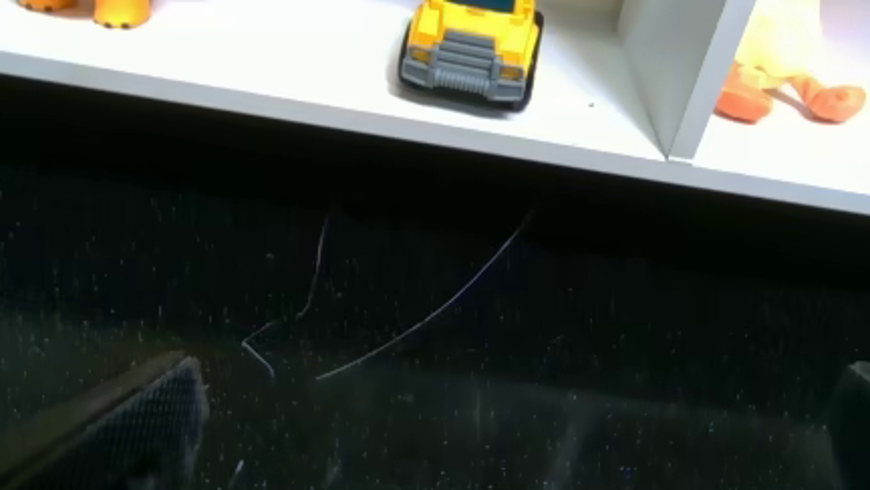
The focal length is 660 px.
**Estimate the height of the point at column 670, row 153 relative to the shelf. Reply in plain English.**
Its height is 0 millimeters.

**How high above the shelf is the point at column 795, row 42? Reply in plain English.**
It's 37 millimeters up.

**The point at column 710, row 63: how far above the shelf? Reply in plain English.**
It's 48 millimeters up.

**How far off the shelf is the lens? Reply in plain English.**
The camera is at 145 millimeters.

